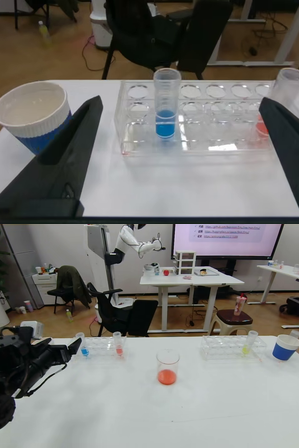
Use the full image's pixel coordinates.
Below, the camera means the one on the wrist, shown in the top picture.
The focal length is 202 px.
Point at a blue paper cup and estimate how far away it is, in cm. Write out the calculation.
Pixel: (32, 115)
Edges: (11, 133), (59, 86)
Apparent size = √((59 − 11)² + (133 − 86)²) = 67 px
Physical size ≈ 7.4 cm
Distance from the camera = focal length × physical size / apparent size = 202 × 7.4 / 67 = 22.3 cm
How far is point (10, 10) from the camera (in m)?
2.348
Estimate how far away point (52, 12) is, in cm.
248.1
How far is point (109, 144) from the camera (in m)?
0.297
